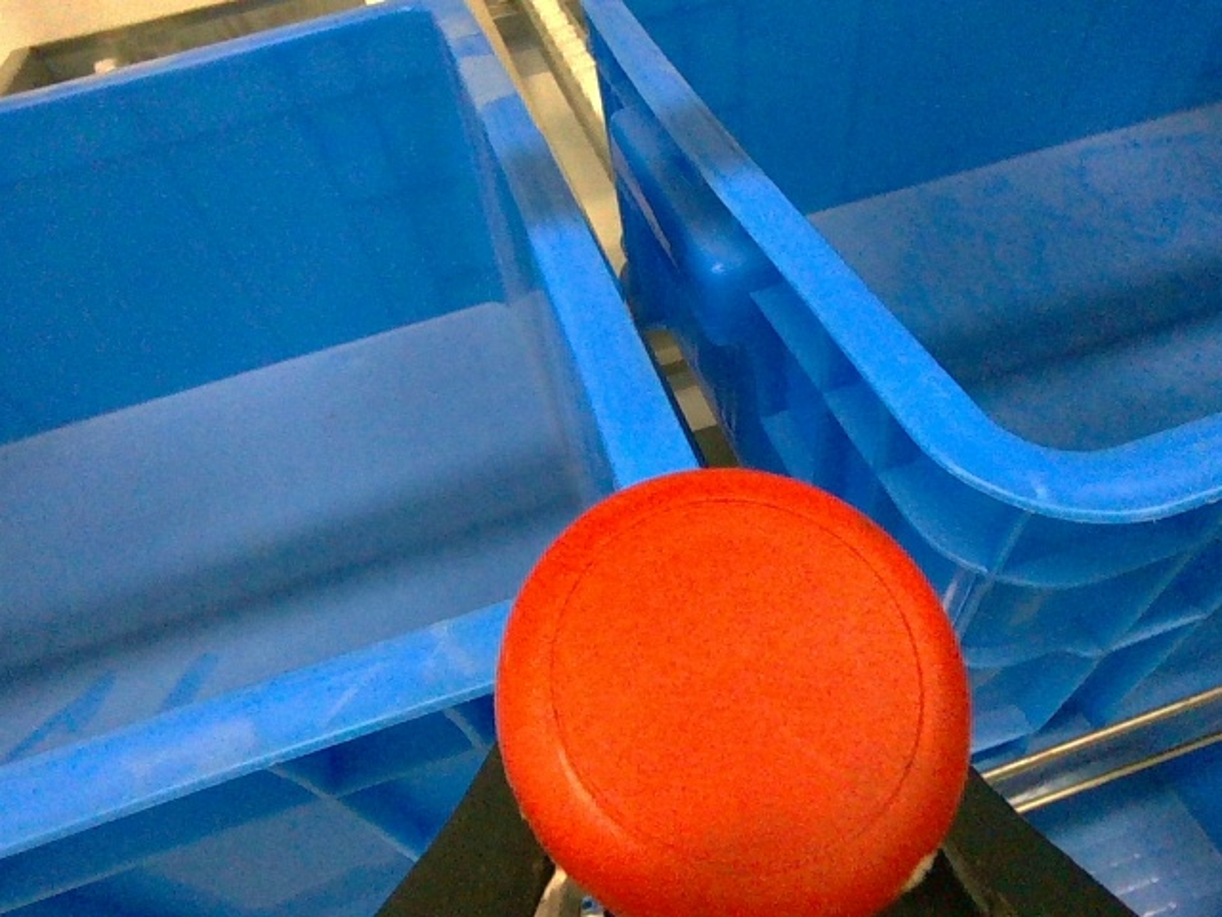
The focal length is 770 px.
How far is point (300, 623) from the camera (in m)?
0.336
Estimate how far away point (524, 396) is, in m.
0.392
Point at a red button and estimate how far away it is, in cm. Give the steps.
Location: (732, 686)
Endpoints: (497, 693), (967, 693)
Size in the image = 967 - 497 = 470 px
Physical size ≈ 3.8 cm
Distance = focal length * physical size / size in the image = 770 * 3.8 / 470 = 6.2 cm
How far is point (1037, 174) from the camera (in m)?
0.452
